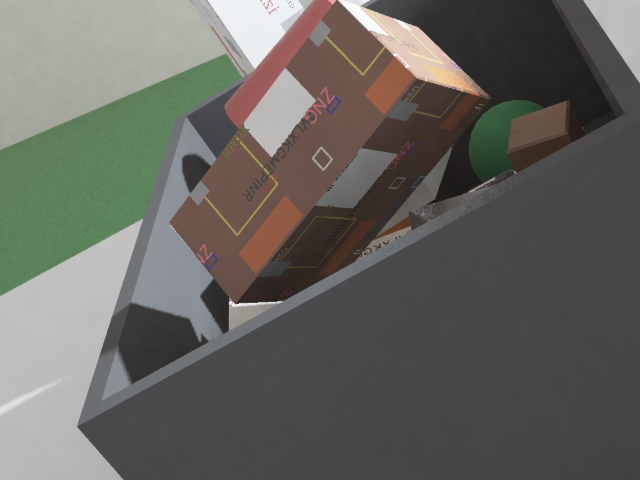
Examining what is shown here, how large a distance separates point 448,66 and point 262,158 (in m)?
0.108

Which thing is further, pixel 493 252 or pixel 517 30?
pixel 517 30

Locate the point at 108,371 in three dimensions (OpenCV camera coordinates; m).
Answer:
(-0.106, 0.066, 0.597)

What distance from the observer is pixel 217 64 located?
446.9 cm

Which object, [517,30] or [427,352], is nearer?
[427,352]

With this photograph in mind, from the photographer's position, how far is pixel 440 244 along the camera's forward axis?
520 millimetres

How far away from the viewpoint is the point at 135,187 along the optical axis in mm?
3775

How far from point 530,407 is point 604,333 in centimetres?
5.0

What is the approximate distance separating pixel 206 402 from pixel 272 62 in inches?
12.32

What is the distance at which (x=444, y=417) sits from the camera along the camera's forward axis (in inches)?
22.09

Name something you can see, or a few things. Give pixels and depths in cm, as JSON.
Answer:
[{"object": "box", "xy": [327, 155], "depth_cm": 57.4}]

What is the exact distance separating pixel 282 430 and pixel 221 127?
393mm

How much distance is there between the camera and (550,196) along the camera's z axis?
0.509 meters

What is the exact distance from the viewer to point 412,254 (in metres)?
0.522

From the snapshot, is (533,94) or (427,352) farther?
(533,94)

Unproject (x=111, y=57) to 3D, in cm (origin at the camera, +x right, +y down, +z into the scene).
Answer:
(-84.0, -73.5, 481.8)

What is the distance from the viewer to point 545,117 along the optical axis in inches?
24.86

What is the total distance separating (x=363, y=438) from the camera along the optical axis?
56.7 cm
